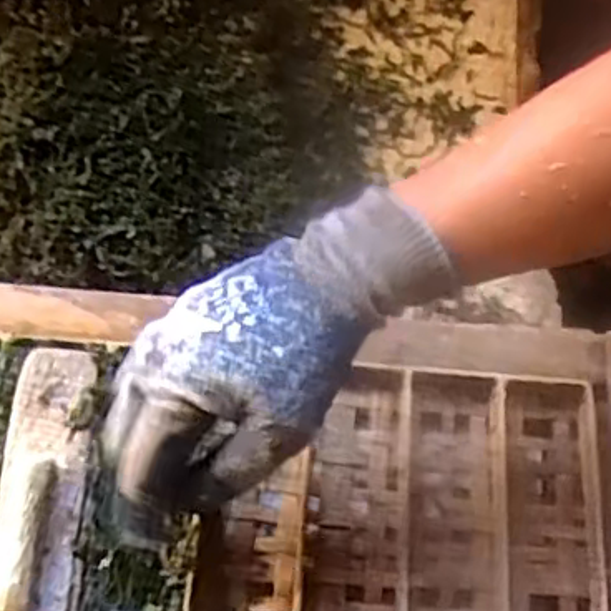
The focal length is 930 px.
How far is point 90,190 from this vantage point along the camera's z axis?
0.71 m

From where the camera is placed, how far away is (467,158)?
0.42 metres

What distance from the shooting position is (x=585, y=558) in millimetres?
557

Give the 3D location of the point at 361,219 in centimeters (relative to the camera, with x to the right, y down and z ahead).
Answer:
(2.5, -3.9, 42.4)

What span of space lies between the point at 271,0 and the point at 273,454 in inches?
20.26

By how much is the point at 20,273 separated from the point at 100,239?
7.7cm

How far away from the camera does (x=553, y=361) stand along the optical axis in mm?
598

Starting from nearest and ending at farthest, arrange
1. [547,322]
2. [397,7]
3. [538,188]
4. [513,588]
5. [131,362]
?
[538,188], [131,362], [513,588], [547,322], [397,7]

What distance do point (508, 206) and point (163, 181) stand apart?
38.9cm

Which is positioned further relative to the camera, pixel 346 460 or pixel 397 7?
pixel 397 7

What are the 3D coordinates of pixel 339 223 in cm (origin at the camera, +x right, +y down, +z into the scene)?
(1.6, -3.8, 43.2)

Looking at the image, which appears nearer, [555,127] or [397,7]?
[555,127]

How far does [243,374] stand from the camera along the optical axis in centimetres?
41.0

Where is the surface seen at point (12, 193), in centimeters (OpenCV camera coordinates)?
(-21.9, -8.3, 72.4)

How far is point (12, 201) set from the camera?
725mm

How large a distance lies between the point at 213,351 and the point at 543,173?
0.17 meters

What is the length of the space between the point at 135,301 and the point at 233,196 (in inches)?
7.29

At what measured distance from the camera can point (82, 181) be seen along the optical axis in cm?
71.5

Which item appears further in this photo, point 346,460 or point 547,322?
point 547,322

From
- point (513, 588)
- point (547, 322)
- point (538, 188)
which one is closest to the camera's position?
point (538, 188)

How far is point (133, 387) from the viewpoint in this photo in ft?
1.44

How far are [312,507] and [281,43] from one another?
0.41 meters

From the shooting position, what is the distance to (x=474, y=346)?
599mm
